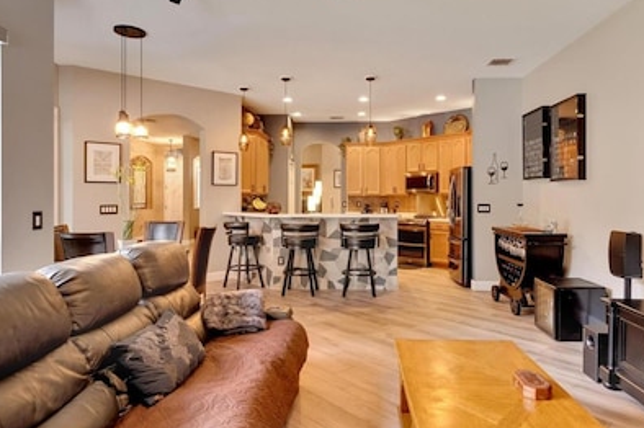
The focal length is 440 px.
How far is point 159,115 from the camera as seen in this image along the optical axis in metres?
6.24

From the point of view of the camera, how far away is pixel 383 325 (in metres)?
4.49

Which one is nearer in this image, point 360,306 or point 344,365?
point 344,365

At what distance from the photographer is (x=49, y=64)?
304 cm

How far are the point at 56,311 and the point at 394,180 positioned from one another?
746 centimetres

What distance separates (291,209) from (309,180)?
5.48 feet

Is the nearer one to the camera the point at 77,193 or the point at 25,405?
the point at 25,405

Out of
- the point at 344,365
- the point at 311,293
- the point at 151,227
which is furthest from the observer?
the point at 311,293

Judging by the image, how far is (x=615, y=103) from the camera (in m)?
3.63

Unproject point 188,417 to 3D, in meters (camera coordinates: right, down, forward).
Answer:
(-0.52, 0.80, 1.86)

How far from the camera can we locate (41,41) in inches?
116

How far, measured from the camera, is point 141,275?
101 inches

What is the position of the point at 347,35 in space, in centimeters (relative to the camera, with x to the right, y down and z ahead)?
(25, -174, 418)

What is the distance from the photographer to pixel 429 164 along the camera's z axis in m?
8.16

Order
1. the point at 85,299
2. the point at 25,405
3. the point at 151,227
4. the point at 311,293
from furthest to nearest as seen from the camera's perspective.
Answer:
the point at 311,293 > the point at 151,227 > the point at 85,299 > the point at 25,405

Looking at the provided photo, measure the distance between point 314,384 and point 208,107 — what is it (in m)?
4.74

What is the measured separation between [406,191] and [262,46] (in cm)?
487

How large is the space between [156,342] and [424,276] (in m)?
5.41

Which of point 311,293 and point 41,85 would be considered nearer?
point 41,85

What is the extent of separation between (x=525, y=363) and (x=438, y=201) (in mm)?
6265

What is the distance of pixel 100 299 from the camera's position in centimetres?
208

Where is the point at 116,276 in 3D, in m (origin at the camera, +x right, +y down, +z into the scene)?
(-1.01, 0.30, 2.27)

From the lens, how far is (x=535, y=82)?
5.29 metres
